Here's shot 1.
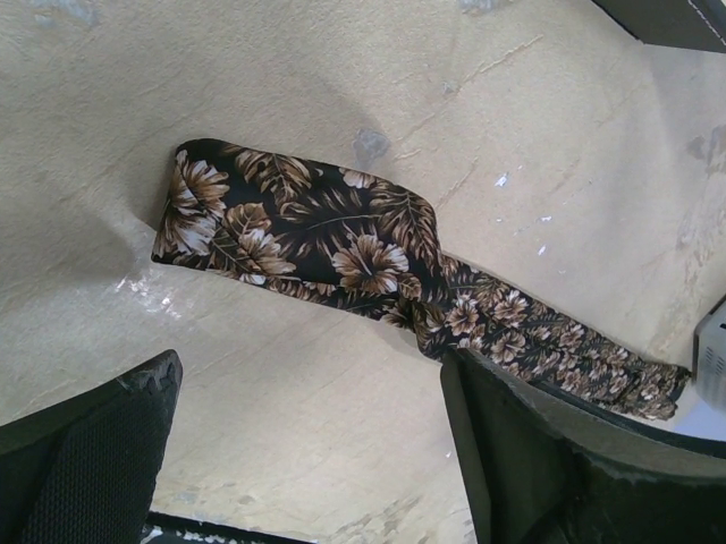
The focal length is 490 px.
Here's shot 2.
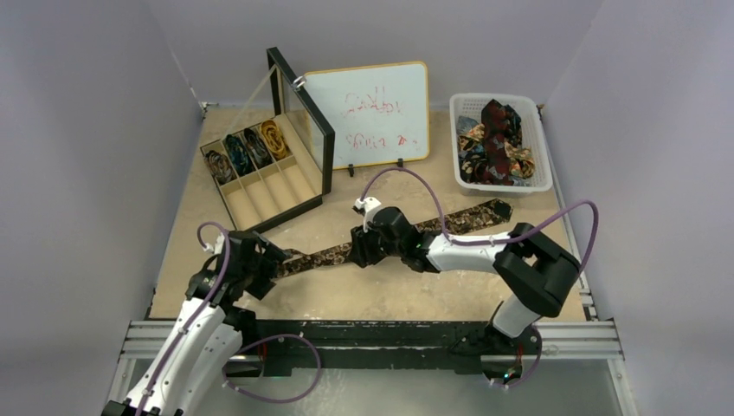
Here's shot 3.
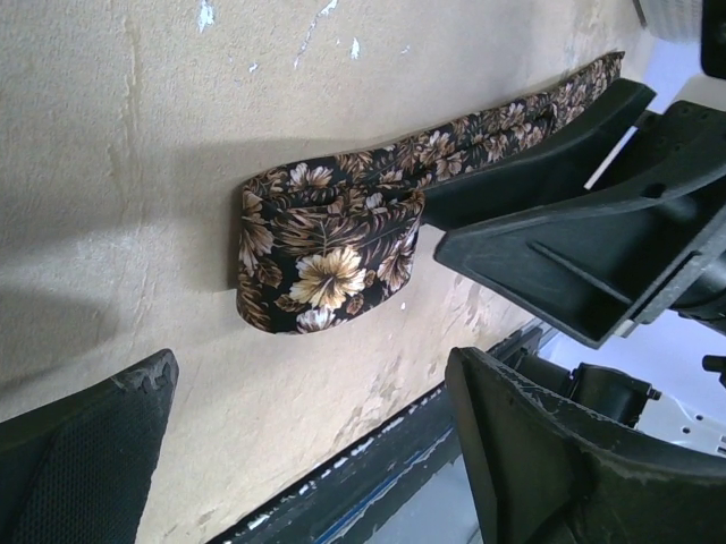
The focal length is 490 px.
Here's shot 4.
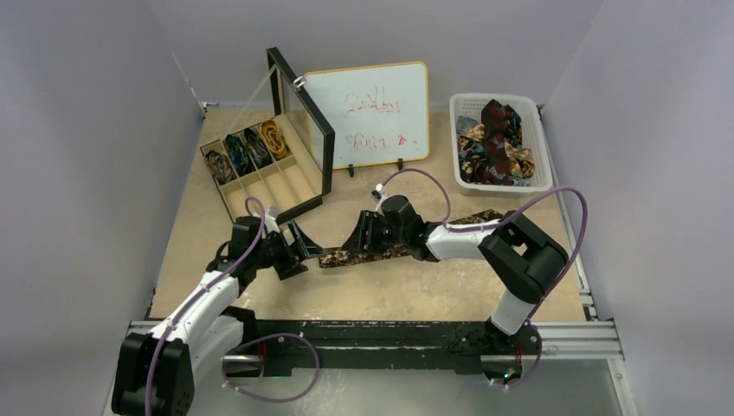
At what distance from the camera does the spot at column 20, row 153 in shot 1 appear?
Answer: 12.5 cm
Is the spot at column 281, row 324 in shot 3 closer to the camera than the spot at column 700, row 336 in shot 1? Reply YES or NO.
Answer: YES
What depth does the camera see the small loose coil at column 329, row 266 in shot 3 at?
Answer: 16.1 cm
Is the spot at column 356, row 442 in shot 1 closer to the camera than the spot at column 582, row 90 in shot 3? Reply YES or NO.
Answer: YES
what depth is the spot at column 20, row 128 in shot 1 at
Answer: 12.3 cm
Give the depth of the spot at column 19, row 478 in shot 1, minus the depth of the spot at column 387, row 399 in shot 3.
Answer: -27.4 cm
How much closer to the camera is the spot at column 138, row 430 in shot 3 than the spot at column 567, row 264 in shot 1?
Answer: 19.9 cm
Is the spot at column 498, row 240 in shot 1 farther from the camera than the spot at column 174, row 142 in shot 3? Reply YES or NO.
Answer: YES
